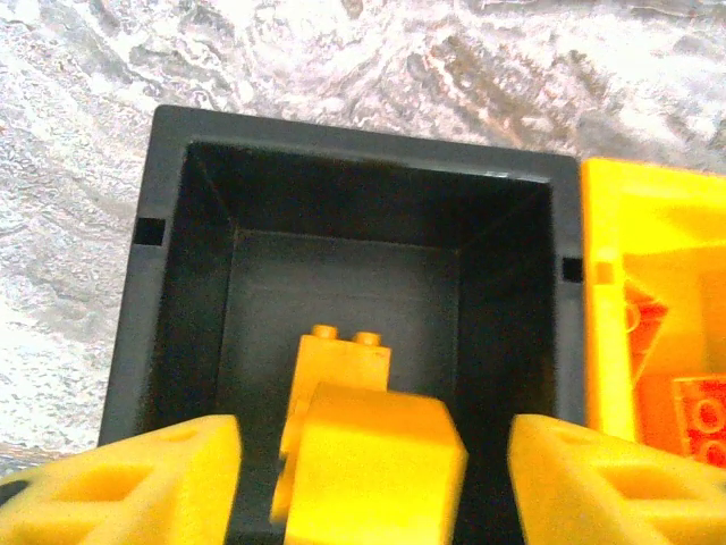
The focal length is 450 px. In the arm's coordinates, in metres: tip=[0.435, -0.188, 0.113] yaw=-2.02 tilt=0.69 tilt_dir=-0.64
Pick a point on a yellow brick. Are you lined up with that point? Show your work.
Yellow brick: pixel (369, 466)
Spot straight below the gripper: (365, 432)
Gap right in the picture ≈ 0.001 m
Gap up in the picture ≈ -0.007 m
Picture right, in the arm's axes = (cos(yaw), sin(yaw)) = (cos(-2.02), sin(-2.02)) = (-0.434, -0.901)
Picture up, in the arm's axes = (-sin(yaw), cos(yaw)) = (0.901, -0.434)
Move = gap right * picture right + gap up * picture up = 0.001 * (-0.434, -0.901) + (-0.007) * (0.901, -0.434) = (-0.007, 0.002) m
Target = tip + move = (0.435, -0.188) + (-0.007, 0.002) = (0.428, -0.186) m
Length of the move = sqrt((-0.007)^2 + 0.002^2) = 0.007 m
Lined up (within 0.02 m)? 0.007 < 0.02, so yes
